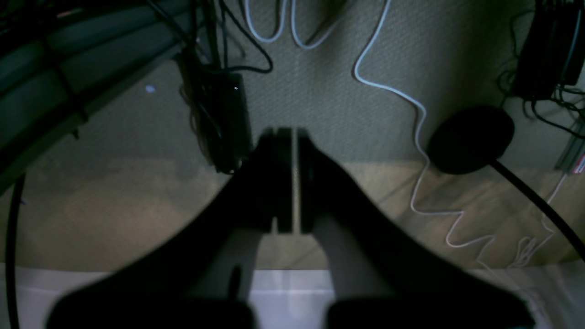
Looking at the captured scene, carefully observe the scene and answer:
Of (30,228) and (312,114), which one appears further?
(30,228)

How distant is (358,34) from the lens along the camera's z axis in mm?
485

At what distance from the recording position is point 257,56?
499 millimetres

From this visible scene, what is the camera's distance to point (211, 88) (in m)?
0.503

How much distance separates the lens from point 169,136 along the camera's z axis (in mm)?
565

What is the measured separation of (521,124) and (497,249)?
0.551 meters

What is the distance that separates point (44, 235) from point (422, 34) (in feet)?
3.706

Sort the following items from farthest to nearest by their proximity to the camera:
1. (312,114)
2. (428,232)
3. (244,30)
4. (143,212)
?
(428,232) → (143,212) → (312,114) → (244,30)

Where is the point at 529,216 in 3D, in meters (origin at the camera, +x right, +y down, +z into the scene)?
(0.810, 0.178, 0.848)

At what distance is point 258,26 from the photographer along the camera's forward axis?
18.48 inches

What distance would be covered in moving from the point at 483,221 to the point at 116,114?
1109 millimetres

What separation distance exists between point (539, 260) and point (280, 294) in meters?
1.055

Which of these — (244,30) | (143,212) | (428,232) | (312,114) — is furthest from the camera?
(428,232)

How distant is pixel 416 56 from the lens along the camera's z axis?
0.517m

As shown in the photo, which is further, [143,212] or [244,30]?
[143,212]

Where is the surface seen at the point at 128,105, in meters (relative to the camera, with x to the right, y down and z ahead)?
(-0.343, -0.123, 0.519)

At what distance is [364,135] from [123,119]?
54.7 cm

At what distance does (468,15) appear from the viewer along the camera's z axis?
479 millimetres

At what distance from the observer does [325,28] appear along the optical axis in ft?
1.562

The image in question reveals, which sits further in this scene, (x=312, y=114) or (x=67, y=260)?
(x=67, y=260)

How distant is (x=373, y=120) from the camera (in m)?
0.599

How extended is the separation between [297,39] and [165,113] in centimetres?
31.5

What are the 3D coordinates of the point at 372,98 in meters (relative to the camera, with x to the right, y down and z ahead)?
(0.179, -0.149, 0.567)
